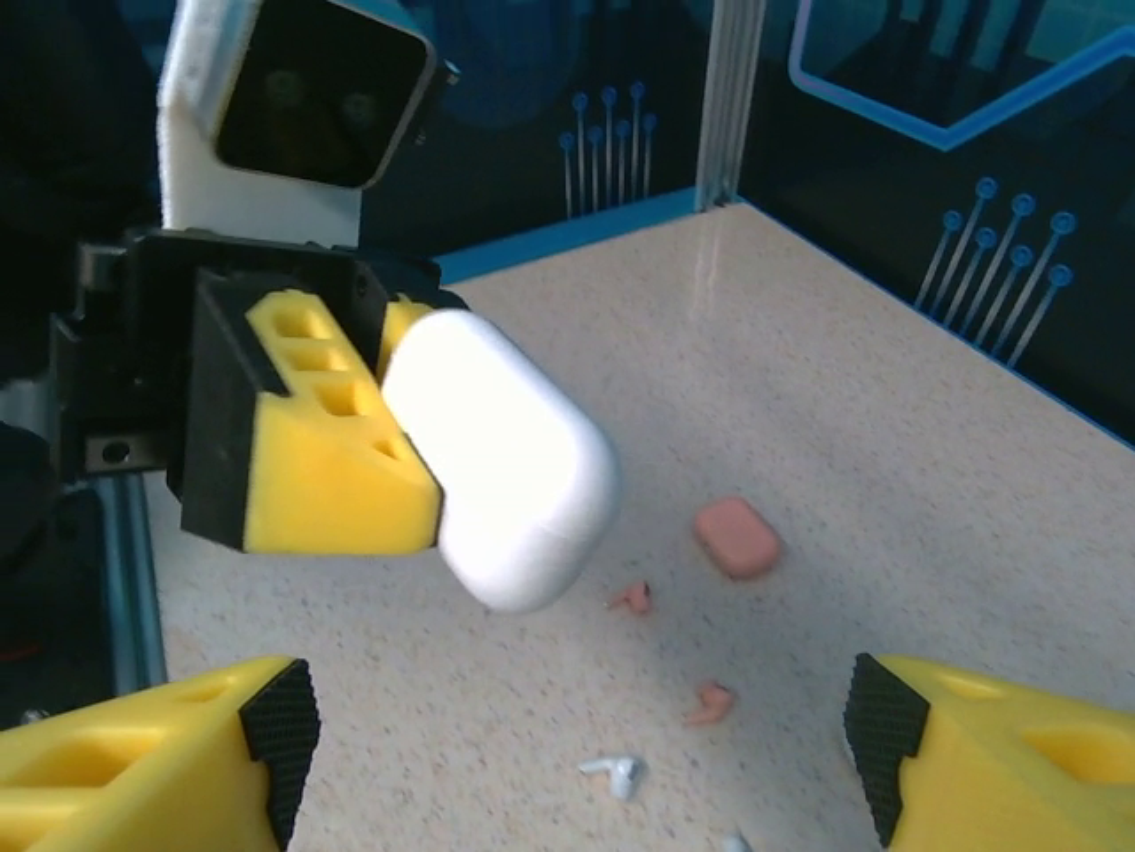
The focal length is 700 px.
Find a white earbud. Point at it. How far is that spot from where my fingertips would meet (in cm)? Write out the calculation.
Where the fingertips would meet: pixel (580, 691), depth: about 9.3 cm
White earbud: pixel (625, 771), depth: about 36.8 cm
Ahead = object depth - fingertip depth = 36.8 - 9.3 = 27.5 cm
Right of the fingertips: about 2.8 cm
Down from the fingertips: about 14.5 cm
Total distance = sqrt(ahead^2 + right^2 + down^2) = sqrt(27.5^2 + 2.8^2 + 14.5^2) = 31.2 cm
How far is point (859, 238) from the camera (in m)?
0.76
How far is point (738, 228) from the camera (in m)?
0.81
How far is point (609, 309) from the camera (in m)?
0.70
